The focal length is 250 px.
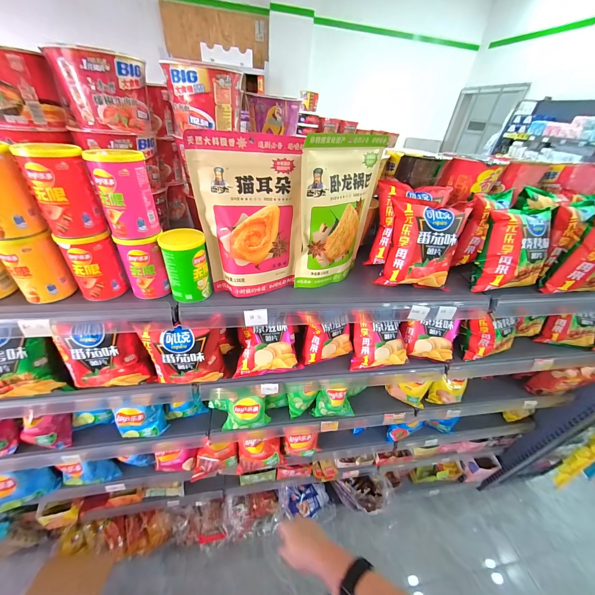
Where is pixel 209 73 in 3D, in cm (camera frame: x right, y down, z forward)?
(-14.9, -37.9, 42.6)

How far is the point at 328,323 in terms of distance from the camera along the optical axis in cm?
59.6

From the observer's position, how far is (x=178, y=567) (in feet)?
3.396

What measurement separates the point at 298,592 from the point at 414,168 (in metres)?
1.536

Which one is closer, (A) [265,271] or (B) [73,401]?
(A) [265,271]

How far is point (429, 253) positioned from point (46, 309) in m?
0.690

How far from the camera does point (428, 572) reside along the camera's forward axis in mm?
1175

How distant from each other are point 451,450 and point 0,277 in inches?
61.72

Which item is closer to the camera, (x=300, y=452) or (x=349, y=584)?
(x=349, y=584)

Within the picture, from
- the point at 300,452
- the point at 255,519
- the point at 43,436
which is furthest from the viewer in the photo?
the point at 255,519

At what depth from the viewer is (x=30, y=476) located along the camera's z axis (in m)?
0.659

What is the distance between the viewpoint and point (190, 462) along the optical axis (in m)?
0.786

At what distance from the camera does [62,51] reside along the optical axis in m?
0.387

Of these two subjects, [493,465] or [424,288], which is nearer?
[424,288]

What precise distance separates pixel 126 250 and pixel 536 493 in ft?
7.049

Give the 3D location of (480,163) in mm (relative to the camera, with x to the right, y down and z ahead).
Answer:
(411, -302, 566)

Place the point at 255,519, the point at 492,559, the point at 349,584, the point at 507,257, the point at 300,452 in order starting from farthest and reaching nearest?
the point at 492,559 > the point at 255,519 > the point at 300,452 > the point at 507,257 > the point at 349,584

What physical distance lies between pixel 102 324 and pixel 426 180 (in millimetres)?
739

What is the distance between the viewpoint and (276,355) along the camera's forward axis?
22.68 inches

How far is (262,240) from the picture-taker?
42.9cm

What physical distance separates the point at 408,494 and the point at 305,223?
5.040 ft

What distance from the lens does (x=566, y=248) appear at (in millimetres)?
541

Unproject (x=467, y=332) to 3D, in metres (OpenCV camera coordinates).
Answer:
(0.476, 0.098, 0.705)
